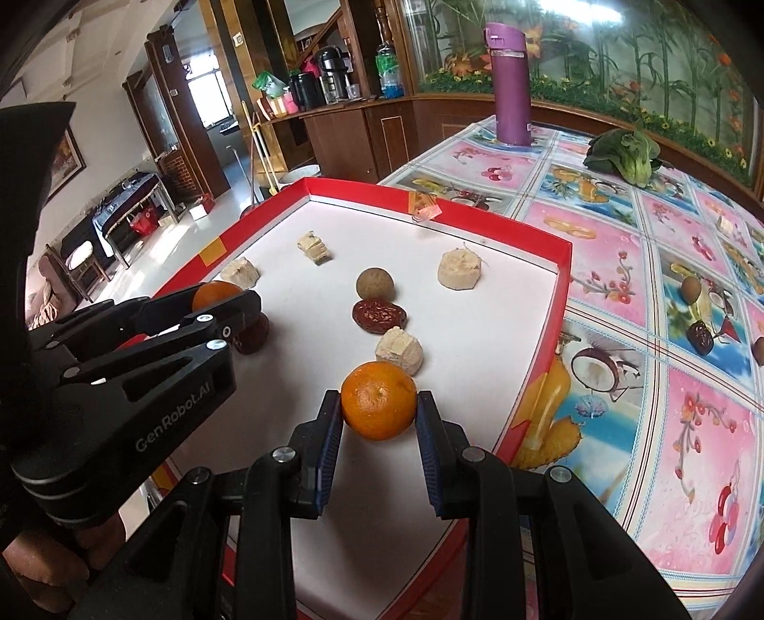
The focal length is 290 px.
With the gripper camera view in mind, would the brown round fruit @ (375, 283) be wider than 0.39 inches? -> Yep.
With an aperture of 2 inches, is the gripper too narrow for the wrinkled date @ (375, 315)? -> Nope.
